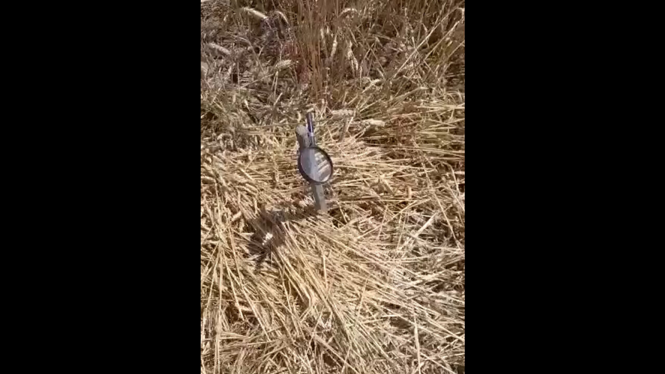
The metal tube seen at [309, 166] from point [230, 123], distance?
About 0.64 metres.

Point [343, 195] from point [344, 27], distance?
About 0.66 metres.

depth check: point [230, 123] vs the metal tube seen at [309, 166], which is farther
Point [230, 123].

